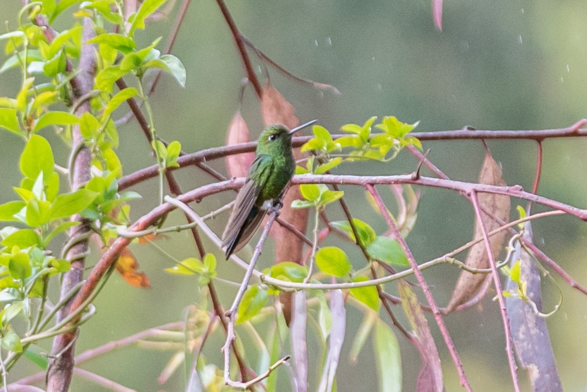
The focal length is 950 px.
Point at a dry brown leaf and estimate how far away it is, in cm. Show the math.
Location: (292, 216)
Edges: (272, 86), (287, 324)
Span in the image = √((287 − 272)² + (324 − 86)²) = 238 px
True span ≈ 15.8 cm
Depth = focal length × true span / span in the image = 950 × 15.8 / 238 = 63.1 cm
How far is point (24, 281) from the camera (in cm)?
47.5
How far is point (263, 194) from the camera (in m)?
0.564
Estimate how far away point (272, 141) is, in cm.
59.0
